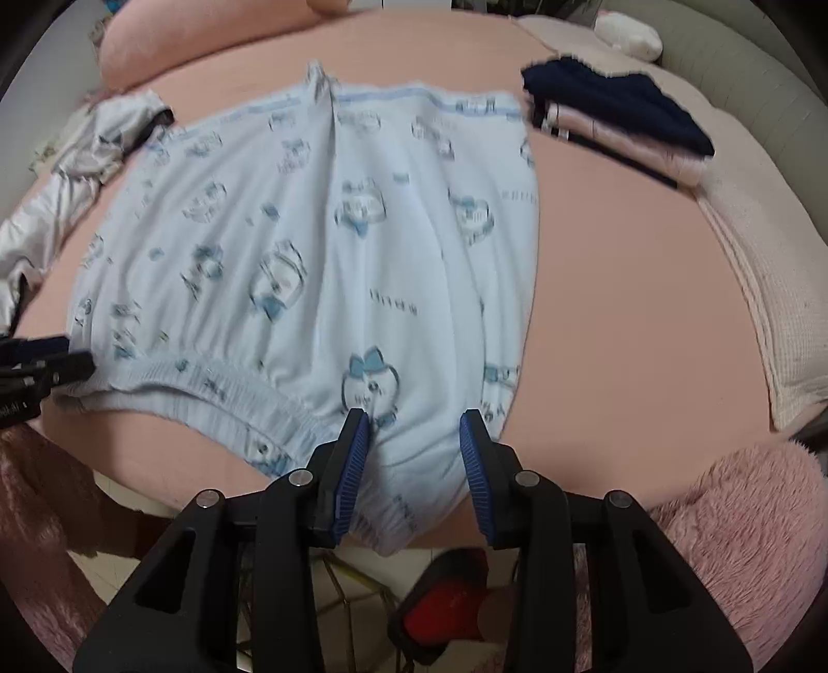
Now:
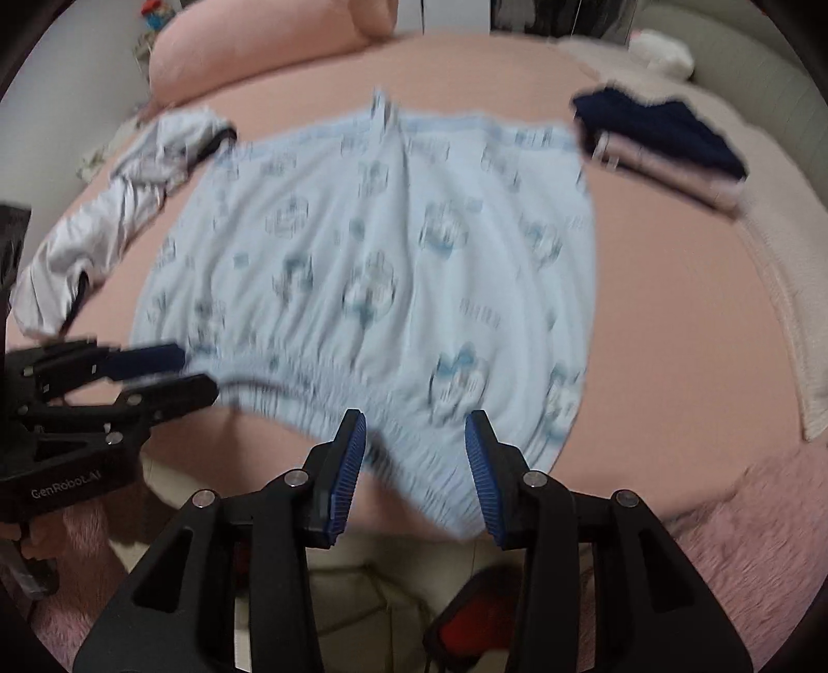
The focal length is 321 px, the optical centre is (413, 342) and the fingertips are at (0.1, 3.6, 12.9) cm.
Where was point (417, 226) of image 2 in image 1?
[333, 206]
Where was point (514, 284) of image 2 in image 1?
[438, 267]
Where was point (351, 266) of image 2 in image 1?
[260, 254]
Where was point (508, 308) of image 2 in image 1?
[429, 295]
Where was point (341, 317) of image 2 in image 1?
[248, 312]
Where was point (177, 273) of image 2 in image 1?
[100, 271]
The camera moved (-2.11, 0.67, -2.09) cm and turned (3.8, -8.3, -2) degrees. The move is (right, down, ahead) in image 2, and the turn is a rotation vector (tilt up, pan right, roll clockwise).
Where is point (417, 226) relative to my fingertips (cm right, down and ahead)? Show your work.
Same point in image 1: (333, 206)
Lens distortion: too large to triangulate
Estimated depth ≈ 20.1 cm
Right of the camera ≈ 0.2 cm
Down from the camera ≈ -7.6 cm
From the fingertips = (right, down, depth) - fingertips = (0.2, -7.6, 20.1) - (0.1, 3.6, 12.9) = (0.1, -11.2, 7.2) cm
Would closing now pinch that exact spot? no
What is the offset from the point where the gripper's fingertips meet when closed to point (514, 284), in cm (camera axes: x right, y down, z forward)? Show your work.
Same point in image 1: (438, 267)
Lens distortion: too large to triangulate
Estimated depth ≈ 17.4 cm
Right of the camera ≈ 5.7 cm
Down from the camera ≈ -3.2 cm
From the fingertips = (right, down, depth) - fingertips = (5.7, -3.2, 17.4) - (0.1, 3.6, 12.9) = (5.6, -6.8, 4.5) cm
Would closing now pinch that exact spot? no
